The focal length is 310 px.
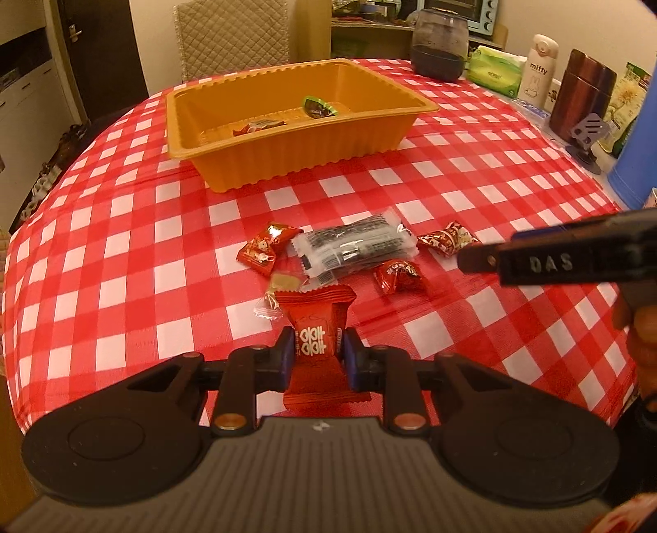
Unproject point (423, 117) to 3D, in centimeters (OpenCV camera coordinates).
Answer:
(15.3, -21.0, 40.3)

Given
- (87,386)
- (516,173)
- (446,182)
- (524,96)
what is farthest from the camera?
(524,96)

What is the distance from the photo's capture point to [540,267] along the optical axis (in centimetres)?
11.7

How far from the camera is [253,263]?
226mm

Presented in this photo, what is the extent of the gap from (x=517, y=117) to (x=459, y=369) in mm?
568

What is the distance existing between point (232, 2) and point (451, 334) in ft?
4.093

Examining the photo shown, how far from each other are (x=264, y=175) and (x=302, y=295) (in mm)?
176

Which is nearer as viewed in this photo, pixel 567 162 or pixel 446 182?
pixel 446 182

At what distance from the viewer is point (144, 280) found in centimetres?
22.1

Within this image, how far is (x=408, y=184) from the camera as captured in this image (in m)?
0.300

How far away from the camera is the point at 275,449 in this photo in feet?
0.170

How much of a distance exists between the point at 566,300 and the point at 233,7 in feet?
4.168

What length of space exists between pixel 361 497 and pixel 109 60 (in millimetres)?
3329

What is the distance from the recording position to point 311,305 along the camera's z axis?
0.150 metres

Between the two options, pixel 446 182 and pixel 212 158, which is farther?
pixel 446 182

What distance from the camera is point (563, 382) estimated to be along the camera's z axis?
0.164 meters

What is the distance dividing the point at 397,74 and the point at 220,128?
15.76 inches

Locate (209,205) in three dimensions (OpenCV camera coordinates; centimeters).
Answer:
(-10.6, -5.1, 27.5)

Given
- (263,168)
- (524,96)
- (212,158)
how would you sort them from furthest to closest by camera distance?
1. (524,96)
2. (263,168)
3. (212,158)

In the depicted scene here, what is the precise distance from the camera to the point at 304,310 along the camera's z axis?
0.150m

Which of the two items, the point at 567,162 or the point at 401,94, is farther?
the point at 567,162

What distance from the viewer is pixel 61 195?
0.956 ft

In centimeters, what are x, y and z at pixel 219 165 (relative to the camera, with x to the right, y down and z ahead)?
(-8.8, -8.2, 24.8)
